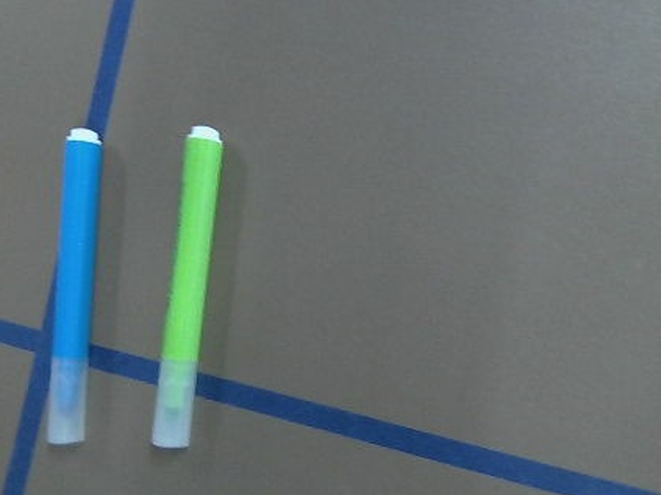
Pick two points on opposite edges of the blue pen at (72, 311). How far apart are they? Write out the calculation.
Actual span: about 13.3 cm
Endpoints: (64, 442), (85, 128)
Span in pixels = sqrt((85 - 64)^2 + (442 - 128)^2) = 315 px
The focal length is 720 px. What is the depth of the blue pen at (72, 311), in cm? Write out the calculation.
Depth = focal length * actual span / span in pixels = 720 * 13.3 / 315 = 30.4 cm
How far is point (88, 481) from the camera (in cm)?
30.5
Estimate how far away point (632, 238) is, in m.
0.283
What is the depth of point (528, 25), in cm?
29.6
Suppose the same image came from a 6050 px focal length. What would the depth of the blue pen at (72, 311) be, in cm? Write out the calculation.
Depth = focal length * actual span / span in pixels = 6050 * 13.3 / 315 = 255.4 cm
